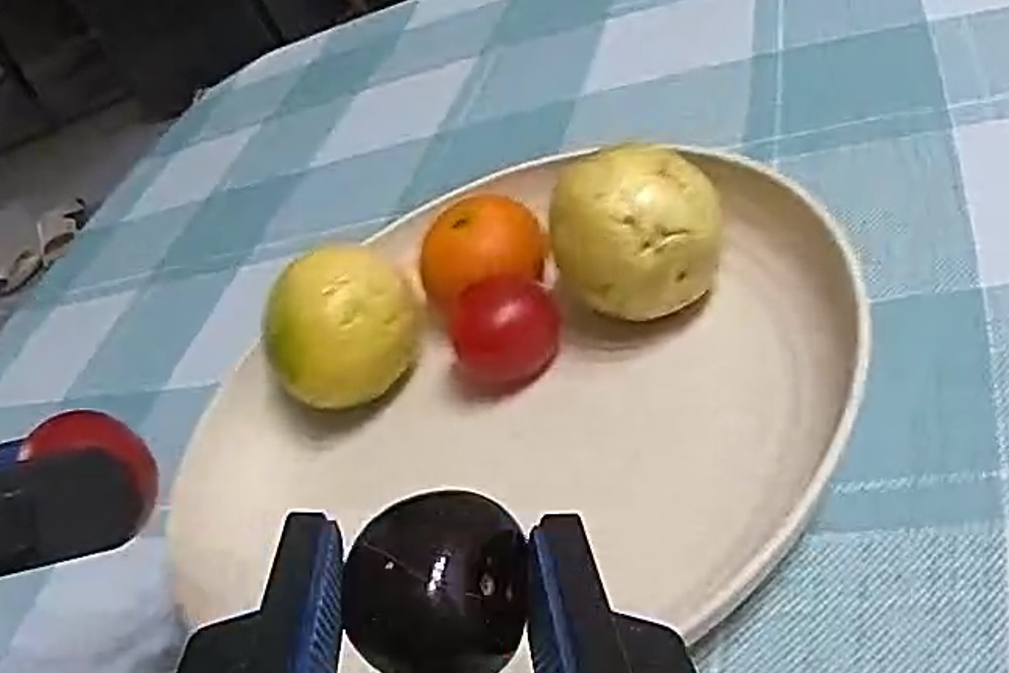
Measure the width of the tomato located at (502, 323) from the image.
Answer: It measures about 3.0 centimetres.
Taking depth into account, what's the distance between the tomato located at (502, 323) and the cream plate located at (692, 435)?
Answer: Around 6.2 centimetres, point to point.
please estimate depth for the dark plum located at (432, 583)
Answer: 11.1 centimetres from the camera.
